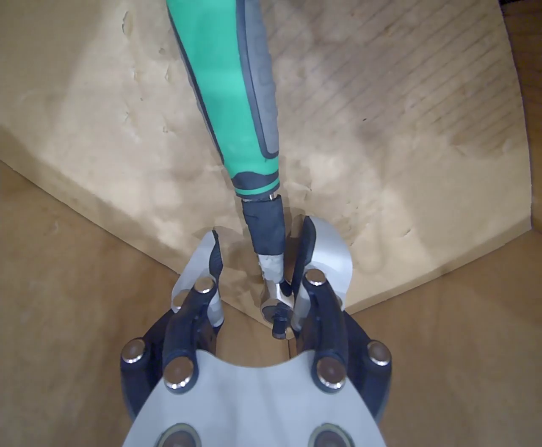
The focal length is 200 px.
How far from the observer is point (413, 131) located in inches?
4.10

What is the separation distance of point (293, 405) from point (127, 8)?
15.8 cm

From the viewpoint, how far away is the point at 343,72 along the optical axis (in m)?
0.090

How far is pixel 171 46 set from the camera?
8.5 centimetres

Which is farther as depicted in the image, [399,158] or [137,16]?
[399,158]

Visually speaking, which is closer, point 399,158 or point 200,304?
point 200,304

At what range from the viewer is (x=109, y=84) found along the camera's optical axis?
0.093 meters

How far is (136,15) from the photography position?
0.077 m

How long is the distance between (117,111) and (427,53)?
0.496 feet

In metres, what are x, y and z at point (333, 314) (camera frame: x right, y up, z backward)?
(0.025, -0.034, -0.074)

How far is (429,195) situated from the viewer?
12.6 cm

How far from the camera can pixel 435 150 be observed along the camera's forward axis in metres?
0.109

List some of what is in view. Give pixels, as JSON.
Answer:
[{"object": "green-handled ratchet", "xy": [230, 85]}]

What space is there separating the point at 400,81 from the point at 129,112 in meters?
0.133

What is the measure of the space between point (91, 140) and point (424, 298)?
267 millimetres

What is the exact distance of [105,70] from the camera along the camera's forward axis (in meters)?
0.089

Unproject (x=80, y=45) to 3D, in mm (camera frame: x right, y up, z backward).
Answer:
(-83, 80, -83)
